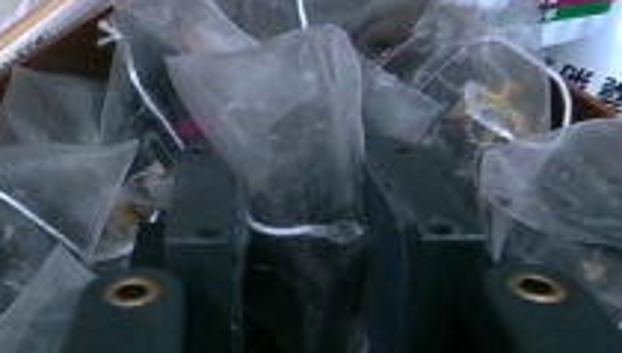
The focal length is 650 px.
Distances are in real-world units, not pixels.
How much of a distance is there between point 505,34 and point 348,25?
2.8 cm

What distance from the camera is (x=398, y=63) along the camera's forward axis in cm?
11.4

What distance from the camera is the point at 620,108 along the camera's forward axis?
0.457 ft

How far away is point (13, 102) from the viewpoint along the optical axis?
108 millimetres

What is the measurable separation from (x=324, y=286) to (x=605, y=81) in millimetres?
91

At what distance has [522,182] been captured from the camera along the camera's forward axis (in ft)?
0.36

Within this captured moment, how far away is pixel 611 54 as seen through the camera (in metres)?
0.14

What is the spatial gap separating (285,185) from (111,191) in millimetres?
26

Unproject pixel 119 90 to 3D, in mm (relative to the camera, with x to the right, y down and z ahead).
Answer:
(-34, -15, 110)

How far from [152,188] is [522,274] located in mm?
48

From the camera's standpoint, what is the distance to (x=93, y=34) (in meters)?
0.12

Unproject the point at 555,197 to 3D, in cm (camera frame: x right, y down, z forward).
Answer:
(3.9, 0.3, 10.8)

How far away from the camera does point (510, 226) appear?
10.4 cm

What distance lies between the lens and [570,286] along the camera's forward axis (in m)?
0.07

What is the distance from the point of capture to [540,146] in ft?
0.37

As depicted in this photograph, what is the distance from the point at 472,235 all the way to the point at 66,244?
0.06 metres

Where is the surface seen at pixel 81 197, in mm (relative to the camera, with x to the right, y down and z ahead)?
(-35, 3, 96)

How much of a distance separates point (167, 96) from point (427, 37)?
52mm
